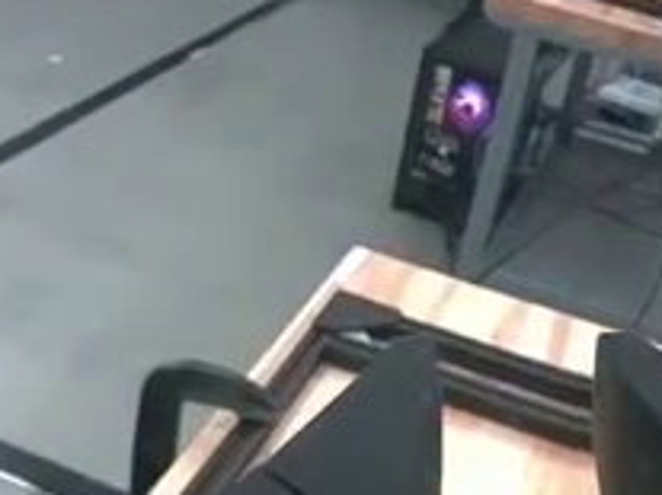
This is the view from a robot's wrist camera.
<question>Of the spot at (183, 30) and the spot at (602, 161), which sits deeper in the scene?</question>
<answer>The spot at (183, 30).</answer>
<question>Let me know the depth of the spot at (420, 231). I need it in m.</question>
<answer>2.85 m.</answer>
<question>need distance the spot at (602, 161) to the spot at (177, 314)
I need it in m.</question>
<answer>1.44 m.</answer>
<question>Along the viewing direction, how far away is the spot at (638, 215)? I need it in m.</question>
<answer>2.96 m.</answer>
